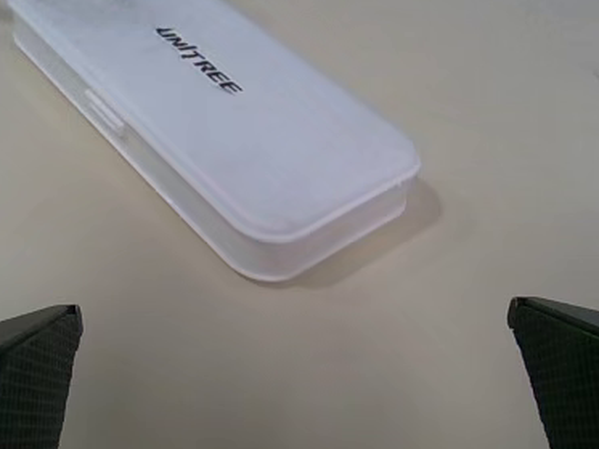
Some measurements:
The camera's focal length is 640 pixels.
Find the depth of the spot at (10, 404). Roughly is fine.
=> 0.07 m.
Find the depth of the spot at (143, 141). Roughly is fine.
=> 0.21 m.
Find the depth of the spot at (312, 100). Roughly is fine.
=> 0.22 m.
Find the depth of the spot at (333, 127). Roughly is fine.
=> 0.22 m.
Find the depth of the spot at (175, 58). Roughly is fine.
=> 0.23 m.
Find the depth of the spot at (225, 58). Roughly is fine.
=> 0.24 m.
